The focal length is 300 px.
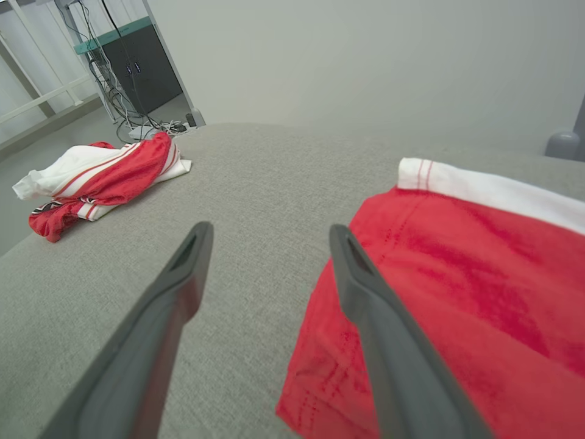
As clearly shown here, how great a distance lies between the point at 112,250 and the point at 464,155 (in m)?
0.366

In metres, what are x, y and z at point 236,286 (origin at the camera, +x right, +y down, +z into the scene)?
(-0.041, 0.049, 0.219)

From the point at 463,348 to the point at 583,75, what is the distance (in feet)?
1.700

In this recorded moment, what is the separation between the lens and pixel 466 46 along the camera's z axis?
1.537 ft

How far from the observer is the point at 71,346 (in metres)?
0.213

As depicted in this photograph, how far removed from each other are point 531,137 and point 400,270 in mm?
513

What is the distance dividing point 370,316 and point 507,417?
0.062 metres

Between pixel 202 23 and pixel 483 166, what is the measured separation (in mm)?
776

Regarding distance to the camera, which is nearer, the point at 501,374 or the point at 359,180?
the point at 501,374

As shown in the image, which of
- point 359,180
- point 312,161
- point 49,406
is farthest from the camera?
point 312,161

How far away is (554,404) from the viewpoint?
92mm

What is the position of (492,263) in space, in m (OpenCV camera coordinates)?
(0.089, 0.020, 0.137)

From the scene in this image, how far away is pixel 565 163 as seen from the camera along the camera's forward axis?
0.890ft

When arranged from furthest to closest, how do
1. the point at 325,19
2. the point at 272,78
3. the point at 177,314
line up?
the point at 272,78 → the point at 325,19 → the point at 177,314

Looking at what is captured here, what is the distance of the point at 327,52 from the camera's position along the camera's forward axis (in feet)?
1.989

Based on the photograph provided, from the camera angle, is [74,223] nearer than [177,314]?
No

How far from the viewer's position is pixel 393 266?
0.147m

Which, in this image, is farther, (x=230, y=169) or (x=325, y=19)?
(x=325, y=19)

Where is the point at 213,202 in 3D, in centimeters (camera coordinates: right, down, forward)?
(-8.5, -1.9, 31.7)

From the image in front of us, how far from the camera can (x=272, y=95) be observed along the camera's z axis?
2.528 ft

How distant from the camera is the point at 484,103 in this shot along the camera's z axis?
0.505 m

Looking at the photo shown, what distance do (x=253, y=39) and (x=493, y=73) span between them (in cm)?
50.4

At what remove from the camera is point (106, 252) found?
29.0 centimetres
